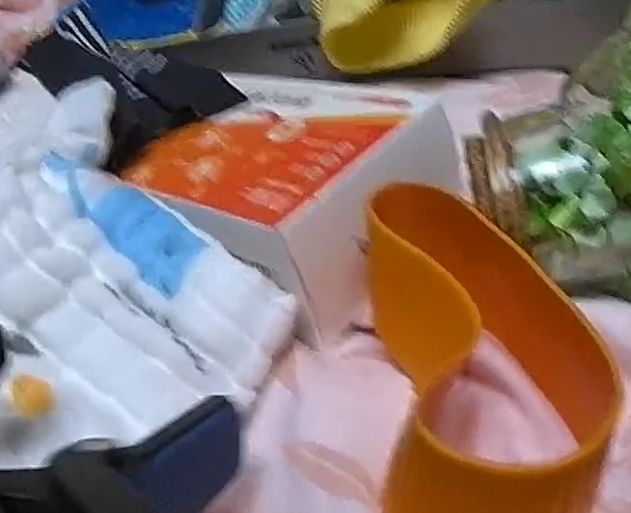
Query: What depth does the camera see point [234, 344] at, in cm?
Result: 18.6 centimeters
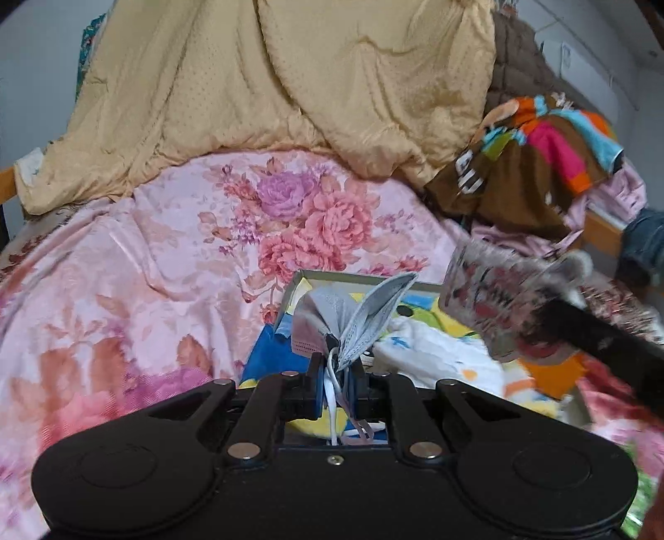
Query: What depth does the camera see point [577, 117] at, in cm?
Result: 47.2 centimeters
